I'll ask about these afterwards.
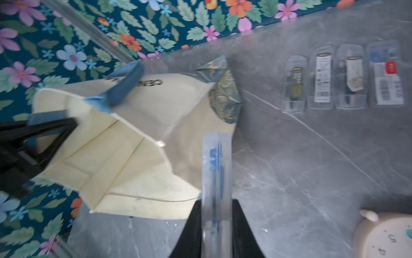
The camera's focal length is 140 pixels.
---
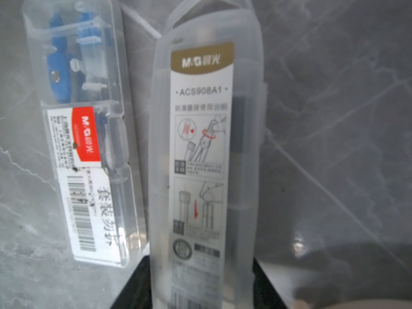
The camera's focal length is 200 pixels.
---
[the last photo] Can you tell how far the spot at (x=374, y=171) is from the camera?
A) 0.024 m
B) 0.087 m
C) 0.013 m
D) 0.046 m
B
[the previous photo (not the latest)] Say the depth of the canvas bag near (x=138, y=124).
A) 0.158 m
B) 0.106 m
A
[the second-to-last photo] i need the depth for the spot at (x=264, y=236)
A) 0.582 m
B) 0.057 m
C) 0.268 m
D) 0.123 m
C
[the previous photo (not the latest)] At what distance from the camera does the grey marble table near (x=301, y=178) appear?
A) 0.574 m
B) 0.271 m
B
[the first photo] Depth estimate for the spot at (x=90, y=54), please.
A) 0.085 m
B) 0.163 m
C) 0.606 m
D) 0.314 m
C
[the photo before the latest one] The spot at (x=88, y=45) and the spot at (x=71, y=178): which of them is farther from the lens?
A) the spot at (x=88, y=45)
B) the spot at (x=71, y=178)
A
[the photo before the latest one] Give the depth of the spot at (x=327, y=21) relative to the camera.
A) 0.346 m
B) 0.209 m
A
